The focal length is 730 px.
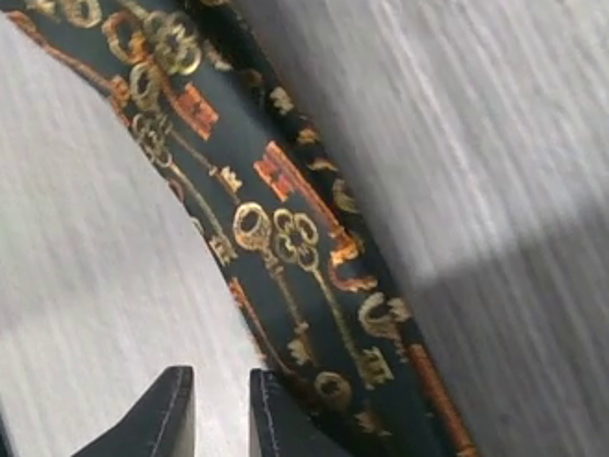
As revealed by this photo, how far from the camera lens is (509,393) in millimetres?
117

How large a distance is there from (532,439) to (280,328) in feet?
0.158

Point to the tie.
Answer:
(248, 221)

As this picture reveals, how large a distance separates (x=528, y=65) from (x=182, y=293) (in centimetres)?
9.8

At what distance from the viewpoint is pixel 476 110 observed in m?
0.115

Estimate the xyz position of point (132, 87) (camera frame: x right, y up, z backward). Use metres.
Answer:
(-0.033, 0.027, -0.140)

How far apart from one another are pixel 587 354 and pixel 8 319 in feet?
0.677

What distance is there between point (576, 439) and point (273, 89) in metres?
0.077

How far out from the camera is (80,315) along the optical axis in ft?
0.695

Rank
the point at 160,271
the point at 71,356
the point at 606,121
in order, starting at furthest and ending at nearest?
the point at 71,356
the point at 160,271
the point at 606,121

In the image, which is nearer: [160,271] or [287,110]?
[287,110]

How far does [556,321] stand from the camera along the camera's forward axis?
0.110m

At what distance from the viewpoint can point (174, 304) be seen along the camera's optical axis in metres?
0.177

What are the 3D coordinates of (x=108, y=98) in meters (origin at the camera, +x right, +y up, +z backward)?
(-0.040, 0.026, -0.148)

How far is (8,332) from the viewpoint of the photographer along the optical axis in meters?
0.253

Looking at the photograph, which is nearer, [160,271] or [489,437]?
[489,437]

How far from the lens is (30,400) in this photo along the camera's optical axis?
0.817ft

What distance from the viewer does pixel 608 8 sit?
101 mm
